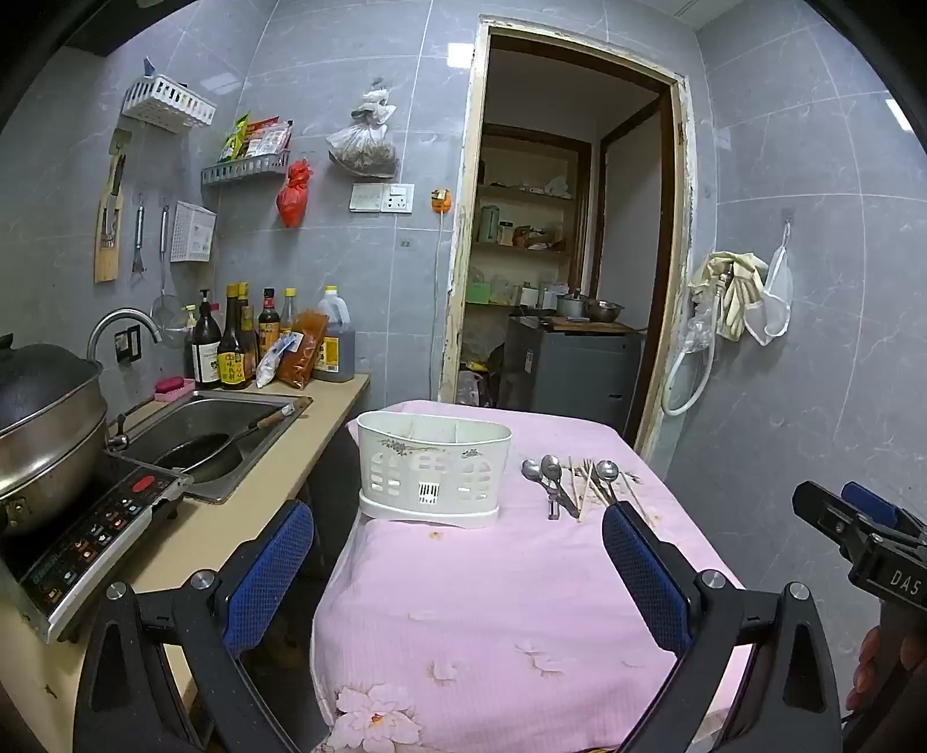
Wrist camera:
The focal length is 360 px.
Question: Does the white plastic holder located at [433, 469] measure less than 10 cm from side to side?
Answer: no

Question: For this image, determine the depth of the doorway located at [584, 220].
Answer: Roughly 192.9 cm from the viewpoint.

Question: From this vantage point, how far off is the white plastic holder located at [433, 469]?
Answer: Roughly 40.5 cm.

